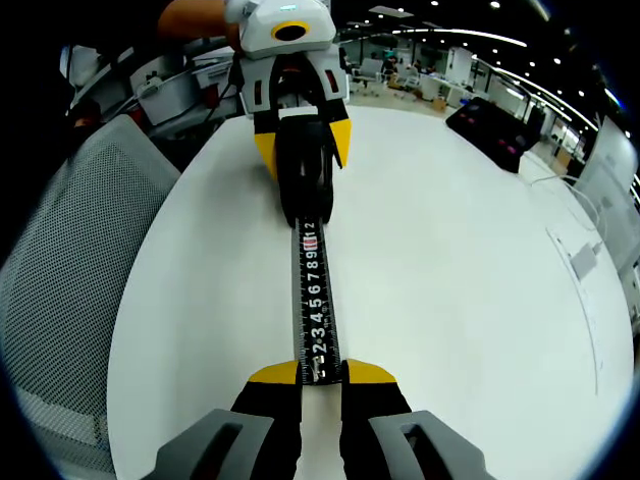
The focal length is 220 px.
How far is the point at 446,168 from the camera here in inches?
10.75

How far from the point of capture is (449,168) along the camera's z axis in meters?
0.27

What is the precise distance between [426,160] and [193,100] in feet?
4.54

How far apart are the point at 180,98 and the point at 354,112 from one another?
1.11m

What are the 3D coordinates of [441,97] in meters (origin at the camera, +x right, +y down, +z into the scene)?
(2.220, -2.698, 2.886)

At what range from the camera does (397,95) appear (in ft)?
10.31

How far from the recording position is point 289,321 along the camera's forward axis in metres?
0.14

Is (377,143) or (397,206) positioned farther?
(377,143)

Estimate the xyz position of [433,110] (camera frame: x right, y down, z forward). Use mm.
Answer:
(1867, -2199, 2769)

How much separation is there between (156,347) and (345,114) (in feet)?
0.85

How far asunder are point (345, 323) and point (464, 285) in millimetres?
109

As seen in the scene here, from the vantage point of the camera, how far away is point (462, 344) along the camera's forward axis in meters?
0.12

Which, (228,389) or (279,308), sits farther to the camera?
(279,308)

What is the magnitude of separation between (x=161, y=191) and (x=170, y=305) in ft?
0.72

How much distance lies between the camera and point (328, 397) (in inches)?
4.14

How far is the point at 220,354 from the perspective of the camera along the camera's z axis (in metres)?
0.12

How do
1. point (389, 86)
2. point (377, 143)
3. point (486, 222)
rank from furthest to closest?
point (389, 86)
point (377, 143)
point (486, 222)

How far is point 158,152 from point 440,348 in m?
0.43

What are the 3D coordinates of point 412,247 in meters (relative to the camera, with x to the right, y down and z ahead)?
(0.081, 0.006, 0.178)

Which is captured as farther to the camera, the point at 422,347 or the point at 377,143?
the point at 377,143

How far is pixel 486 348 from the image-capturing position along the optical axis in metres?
0.12

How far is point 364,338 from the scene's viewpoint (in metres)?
0.13

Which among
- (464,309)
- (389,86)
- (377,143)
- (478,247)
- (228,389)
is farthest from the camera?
(389,86)
